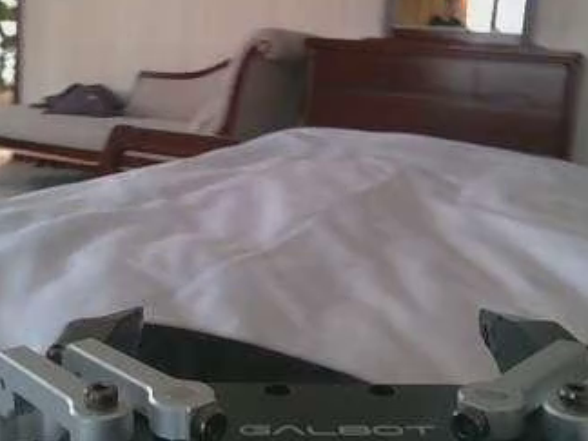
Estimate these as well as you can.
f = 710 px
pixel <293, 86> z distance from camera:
3.27 metres.
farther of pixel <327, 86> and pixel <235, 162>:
Pixel <327, 86>.
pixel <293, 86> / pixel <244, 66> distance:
0.35 metres.
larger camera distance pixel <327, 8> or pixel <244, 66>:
Pixel <327, 8>.
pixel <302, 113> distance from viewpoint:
3.31 metres.
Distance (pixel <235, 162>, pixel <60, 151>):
2.48 metres.
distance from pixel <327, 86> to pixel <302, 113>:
0.22 metres.
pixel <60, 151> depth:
3.43 metres.
